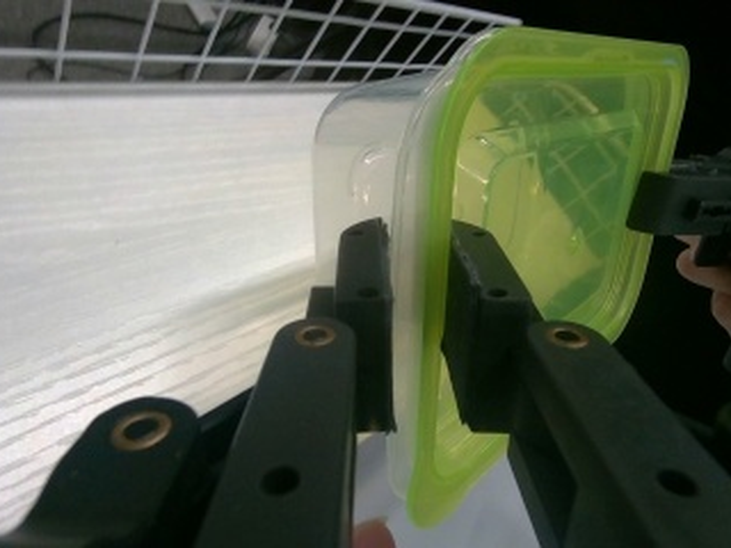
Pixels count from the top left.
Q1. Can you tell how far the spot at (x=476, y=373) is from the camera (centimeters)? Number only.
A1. 8.5

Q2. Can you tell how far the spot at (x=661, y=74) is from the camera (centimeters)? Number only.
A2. 17.4

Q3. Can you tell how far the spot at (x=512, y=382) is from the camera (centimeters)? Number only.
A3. 8.4

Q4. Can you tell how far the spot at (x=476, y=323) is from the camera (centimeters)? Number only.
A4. 8.2

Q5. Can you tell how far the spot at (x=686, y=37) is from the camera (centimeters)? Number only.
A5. 99.0

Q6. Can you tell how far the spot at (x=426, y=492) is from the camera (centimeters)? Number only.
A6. 12.7

